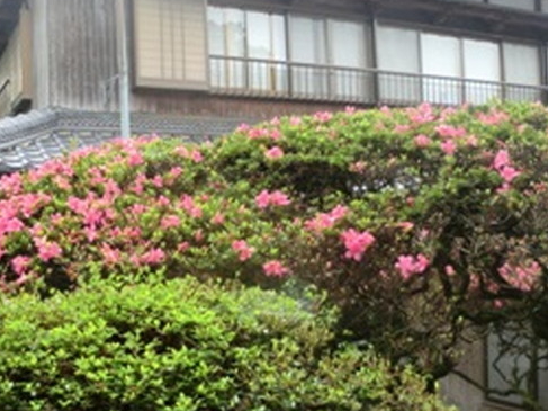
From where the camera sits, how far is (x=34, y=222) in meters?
4.81

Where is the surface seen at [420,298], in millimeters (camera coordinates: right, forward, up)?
(927, 4889, -596)

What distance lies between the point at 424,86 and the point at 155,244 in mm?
13034

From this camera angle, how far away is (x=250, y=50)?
14835 mm

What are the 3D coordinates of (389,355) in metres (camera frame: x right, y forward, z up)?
(0.65, 4.29, -0.84)

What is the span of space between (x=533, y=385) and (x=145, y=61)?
8.46 meters

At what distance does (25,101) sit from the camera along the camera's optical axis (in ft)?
46.7

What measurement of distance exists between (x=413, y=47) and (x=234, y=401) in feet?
47.7

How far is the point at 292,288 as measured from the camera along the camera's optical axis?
14.5ft

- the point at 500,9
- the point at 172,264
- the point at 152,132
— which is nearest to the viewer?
the point at 172,264

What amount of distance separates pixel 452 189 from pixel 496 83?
532 inches

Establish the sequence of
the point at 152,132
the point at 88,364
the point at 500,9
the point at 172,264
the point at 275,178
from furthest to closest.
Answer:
the point at 500,9 > the point at 152,132 > the point at 275,178 > the point at 172,264 > the point at 88,364

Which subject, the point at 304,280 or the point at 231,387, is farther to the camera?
the point at 304,280

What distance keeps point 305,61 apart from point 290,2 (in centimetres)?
116

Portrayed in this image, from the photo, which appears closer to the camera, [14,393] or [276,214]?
[14,393]

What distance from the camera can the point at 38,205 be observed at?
4.95 meters

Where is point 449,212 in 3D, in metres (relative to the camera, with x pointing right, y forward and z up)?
(1.07, 4.75, -0.04)

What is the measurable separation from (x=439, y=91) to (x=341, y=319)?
517 inches

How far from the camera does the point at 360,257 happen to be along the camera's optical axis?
4.40 meters

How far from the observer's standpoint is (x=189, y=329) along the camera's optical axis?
3317 millimetres

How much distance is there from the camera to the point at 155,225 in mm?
4598

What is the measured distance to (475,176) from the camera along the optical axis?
481cm
